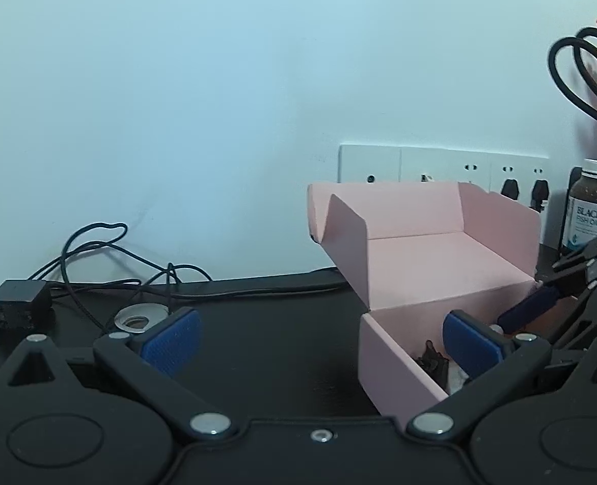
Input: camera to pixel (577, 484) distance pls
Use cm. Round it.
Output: 4 cm.
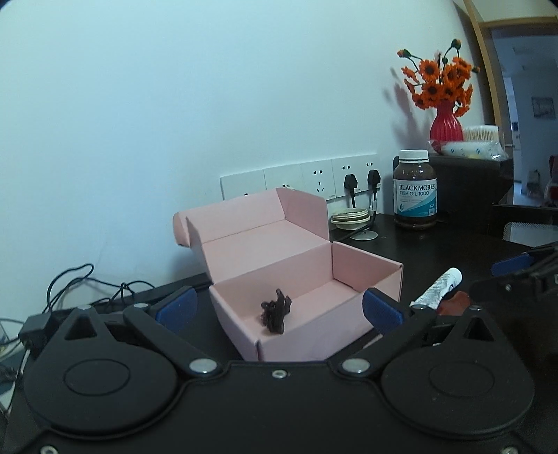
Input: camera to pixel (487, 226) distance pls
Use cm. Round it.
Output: 43 cm.
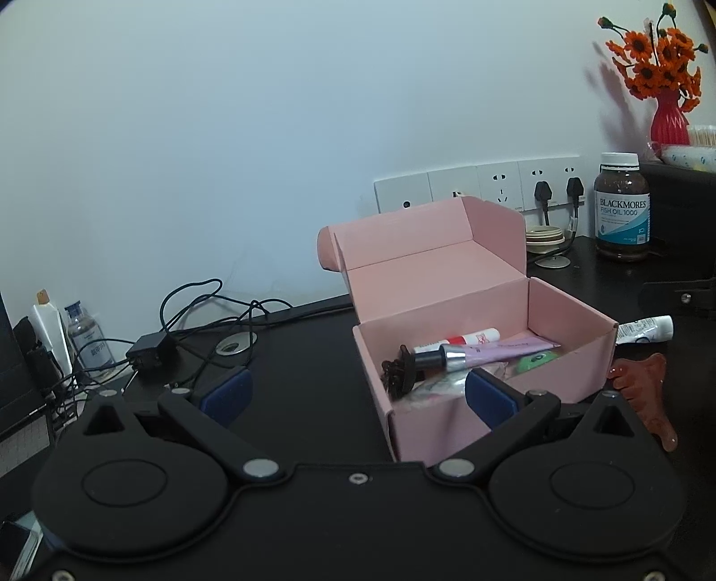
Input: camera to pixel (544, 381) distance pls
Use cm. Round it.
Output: 18 cm.
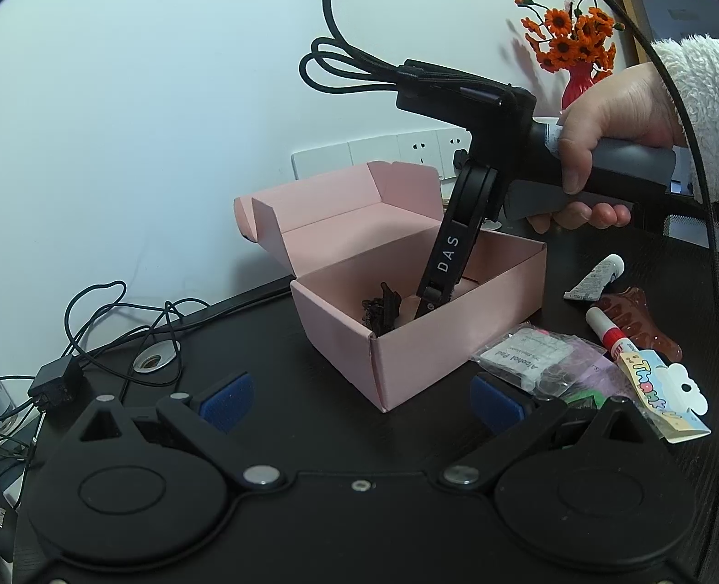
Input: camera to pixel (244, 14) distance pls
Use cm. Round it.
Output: 34 cm.
